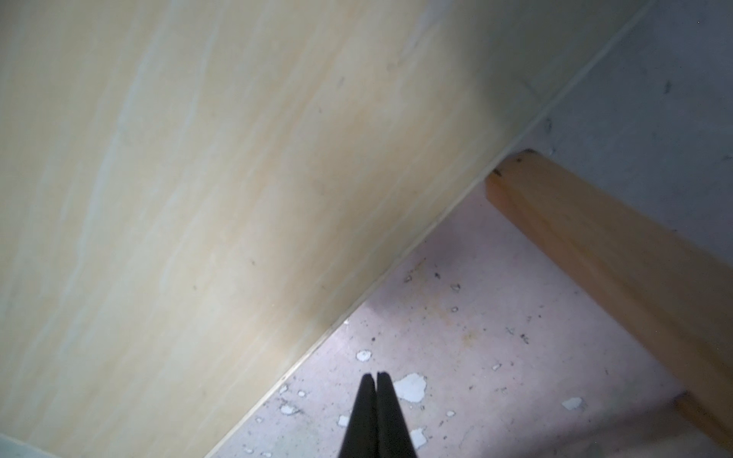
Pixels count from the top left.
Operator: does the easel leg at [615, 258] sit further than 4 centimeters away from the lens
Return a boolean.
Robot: true
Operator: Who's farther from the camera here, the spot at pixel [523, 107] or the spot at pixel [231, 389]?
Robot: the spot at pixel [231, 389]
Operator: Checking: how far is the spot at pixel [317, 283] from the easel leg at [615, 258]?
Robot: 8.5 centimeters
